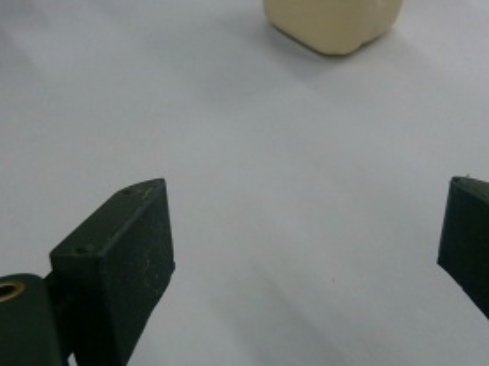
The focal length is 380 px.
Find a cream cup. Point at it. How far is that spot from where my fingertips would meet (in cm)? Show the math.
Where the fingertips would meet: at (309, 239), depth ≈ 11.2 cm
Cream cup: at (333, 20), depth ≈ 24.1 cm
Forward = object depth − fingertip depth = 24.1 − 11.2 = 12.9 cm
Right of the fingertips ≈ 2.6 cm
Down from the fingertips ≈ -13.0 cm
Total distance = √(forward² + right² + down²) = √(12.9² + 2.6² + (-13.0)²) = 18.5 cm
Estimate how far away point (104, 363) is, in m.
0.076
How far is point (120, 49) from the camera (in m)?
0.266
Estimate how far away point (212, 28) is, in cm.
28.6
